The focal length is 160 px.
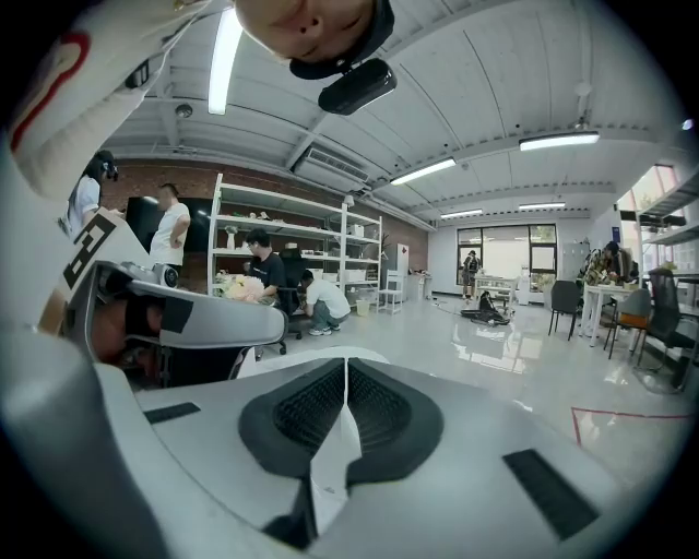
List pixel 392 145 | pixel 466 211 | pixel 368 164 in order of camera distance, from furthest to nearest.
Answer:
1. pixel 466 211
2. pixel 368 164
3. pixel 392 145

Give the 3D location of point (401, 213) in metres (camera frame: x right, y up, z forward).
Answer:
(1.579, 1.814, 4.560)

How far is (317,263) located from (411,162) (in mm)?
2694

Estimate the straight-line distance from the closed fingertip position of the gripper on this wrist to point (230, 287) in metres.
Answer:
0.512

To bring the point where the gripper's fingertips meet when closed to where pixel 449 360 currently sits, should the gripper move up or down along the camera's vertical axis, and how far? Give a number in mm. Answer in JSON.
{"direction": "down", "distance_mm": 803}

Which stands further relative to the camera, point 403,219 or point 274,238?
point 403,219

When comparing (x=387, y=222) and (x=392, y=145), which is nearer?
(x=392, y=145)

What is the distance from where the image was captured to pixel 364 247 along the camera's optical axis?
3.822 metres

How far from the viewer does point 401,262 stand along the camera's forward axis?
4082 millimetres

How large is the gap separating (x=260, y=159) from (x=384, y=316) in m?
3.852

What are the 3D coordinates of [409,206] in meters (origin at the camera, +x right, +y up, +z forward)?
(1.977, 2.200, 4.921)

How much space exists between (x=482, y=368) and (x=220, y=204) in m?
3.723

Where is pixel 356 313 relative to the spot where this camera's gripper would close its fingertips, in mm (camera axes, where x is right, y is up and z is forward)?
(183, -690, 3023)

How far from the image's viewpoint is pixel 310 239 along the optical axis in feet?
10.356

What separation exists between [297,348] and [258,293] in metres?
1.375

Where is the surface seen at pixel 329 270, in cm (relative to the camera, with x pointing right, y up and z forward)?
(-37.0, 10.4, 335.2)

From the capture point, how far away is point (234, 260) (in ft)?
7.520

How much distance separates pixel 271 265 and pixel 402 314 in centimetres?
258.8

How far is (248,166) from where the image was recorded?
2293 mm

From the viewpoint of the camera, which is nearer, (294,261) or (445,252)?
(294,261)

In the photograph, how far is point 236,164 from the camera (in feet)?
7.122

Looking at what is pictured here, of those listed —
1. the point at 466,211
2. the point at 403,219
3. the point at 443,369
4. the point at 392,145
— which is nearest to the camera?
the point at 443,369

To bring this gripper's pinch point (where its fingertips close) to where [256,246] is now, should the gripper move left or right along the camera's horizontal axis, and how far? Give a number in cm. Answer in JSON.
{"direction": "left", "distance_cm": 86.9}

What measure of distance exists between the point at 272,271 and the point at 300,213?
1829 millimetres

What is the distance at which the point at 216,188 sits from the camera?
5.310 feet

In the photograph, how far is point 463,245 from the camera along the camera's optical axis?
192.45 inches

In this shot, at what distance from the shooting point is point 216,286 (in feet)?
5.729
